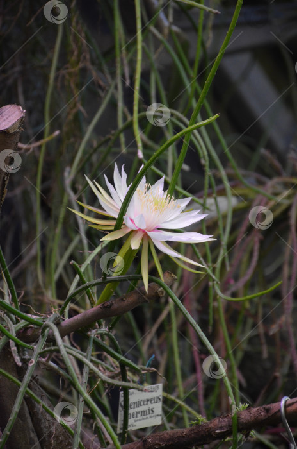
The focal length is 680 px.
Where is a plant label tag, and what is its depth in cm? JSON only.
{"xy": [142, 408], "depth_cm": 85.0}
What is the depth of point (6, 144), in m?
0.715
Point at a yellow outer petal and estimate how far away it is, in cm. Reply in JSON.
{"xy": [93, 219], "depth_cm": 70.9}
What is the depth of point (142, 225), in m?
0.688
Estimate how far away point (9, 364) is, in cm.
76.2
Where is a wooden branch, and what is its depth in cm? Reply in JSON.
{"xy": [103, 311], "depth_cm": 71.3}
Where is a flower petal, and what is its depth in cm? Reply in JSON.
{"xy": [179, 237], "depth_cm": 68.3}
